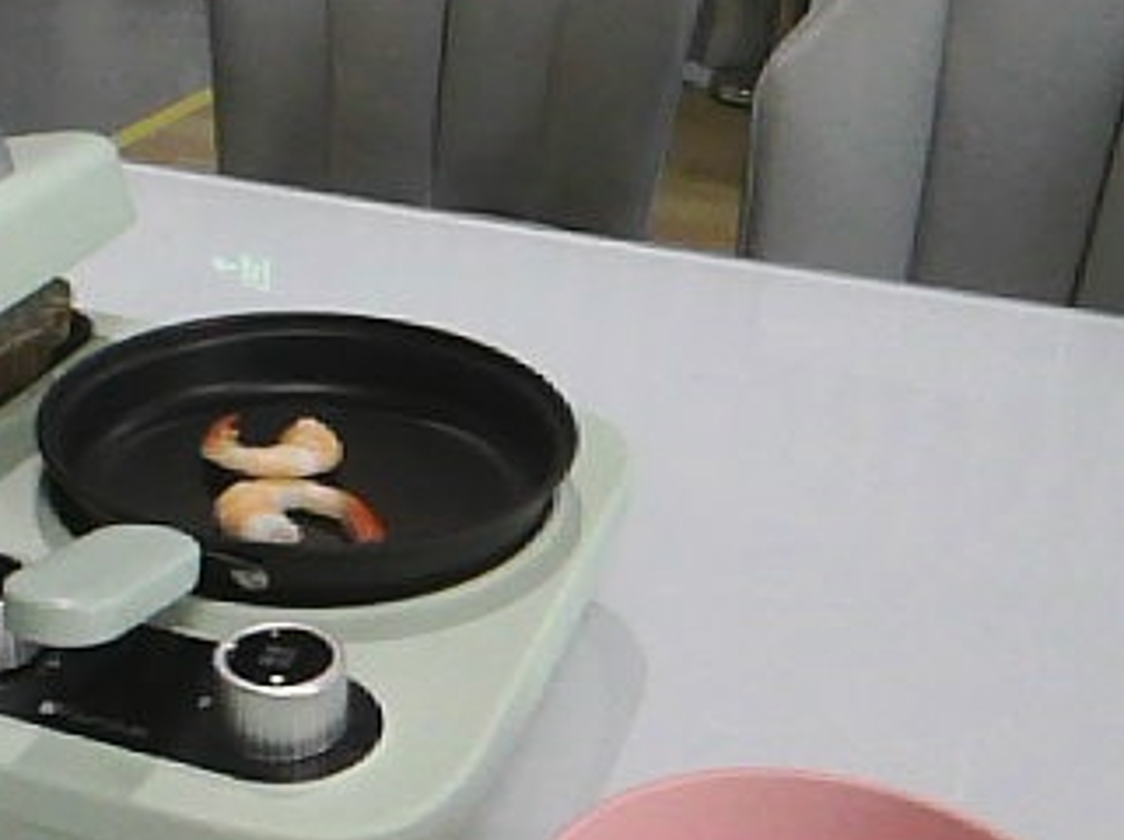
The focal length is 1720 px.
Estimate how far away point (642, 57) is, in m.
1.66
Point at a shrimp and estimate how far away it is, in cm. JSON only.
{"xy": [250, 505], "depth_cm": 50.1}
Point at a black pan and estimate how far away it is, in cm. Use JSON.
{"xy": [453, 432], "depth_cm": 56.5}
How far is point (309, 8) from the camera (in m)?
1.73
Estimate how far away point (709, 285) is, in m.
0.85
